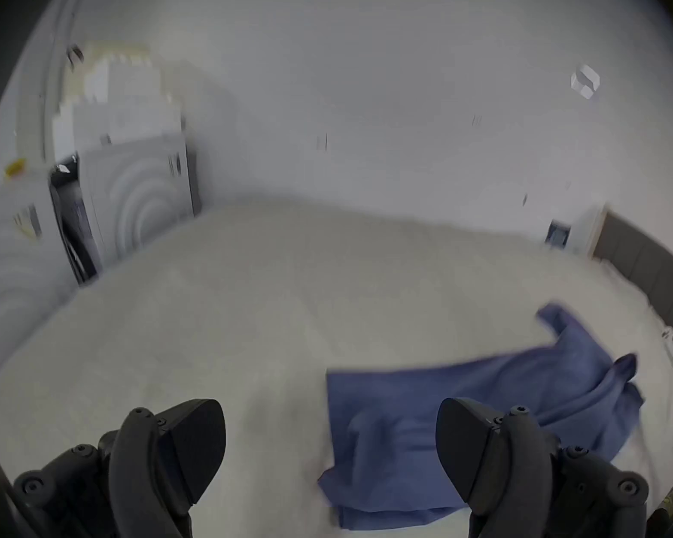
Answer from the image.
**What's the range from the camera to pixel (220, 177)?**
106.5 cm

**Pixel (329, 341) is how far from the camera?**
34.7 cm

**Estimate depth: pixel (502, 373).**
29.3 cm

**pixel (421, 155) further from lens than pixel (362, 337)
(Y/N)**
Y

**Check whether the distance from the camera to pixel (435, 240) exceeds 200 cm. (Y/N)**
N

